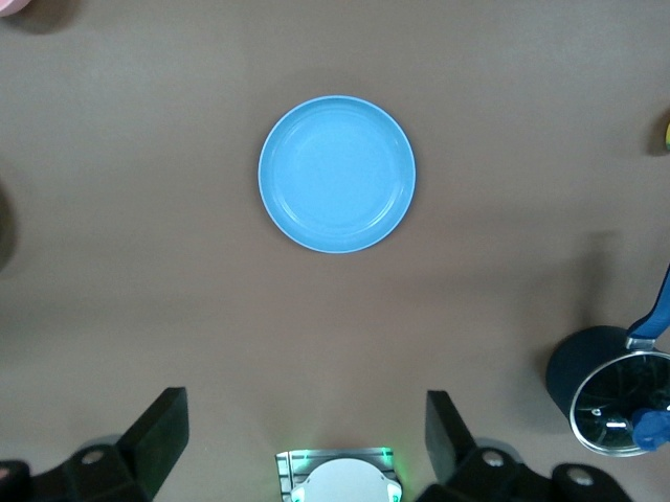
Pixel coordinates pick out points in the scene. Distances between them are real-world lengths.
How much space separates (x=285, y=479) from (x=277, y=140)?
556mm

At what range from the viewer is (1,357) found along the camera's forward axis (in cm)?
61.3

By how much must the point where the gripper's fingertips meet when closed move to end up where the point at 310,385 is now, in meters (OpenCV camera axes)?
(-0.031, 0.146, 0.463)

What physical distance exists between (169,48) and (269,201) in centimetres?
21.9

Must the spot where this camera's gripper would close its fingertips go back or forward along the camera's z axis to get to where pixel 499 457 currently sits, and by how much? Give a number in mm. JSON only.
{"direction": "back", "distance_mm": 61}

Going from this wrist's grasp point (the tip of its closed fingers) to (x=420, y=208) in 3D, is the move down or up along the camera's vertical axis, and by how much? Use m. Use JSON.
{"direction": "up", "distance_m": 0.119}

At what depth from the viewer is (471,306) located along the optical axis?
1.928 ft

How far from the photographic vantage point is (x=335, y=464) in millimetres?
657

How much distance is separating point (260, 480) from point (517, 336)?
48.7 centimetres

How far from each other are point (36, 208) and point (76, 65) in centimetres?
20.0

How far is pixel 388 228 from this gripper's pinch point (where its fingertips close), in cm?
39.3

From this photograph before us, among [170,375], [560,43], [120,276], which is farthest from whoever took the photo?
[170,375]

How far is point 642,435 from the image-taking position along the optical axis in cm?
49.8

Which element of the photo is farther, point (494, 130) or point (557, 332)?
point (557, 332)

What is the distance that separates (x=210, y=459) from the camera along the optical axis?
671mm

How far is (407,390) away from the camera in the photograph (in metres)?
0.630

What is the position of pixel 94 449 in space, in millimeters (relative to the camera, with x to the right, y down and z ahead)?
(-65, 53, 107)

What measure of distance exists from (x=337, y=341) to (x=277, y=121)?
32.1cm

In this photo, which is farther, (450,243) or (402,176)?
(450,243)

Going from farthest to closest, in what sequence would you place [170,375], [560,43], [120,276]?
[170,375] > [120,276] > [560,43]

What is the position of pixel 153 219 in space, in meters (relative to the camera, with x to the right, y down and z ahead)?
(-0.251, -0.046, 0.550)

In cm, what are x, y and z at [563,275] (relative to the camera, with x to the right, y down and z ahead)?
(32.2, 3.3, 57.4)

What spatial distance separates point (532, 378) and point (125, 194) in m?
0.653

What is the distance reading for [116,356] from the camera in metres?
0.612

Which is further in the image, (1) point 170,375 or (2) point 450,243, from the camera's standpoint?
(1) point 170,375

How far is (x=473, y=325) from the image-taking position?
597 mm

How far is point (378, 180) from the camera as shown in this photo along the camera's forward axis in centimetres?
52.9
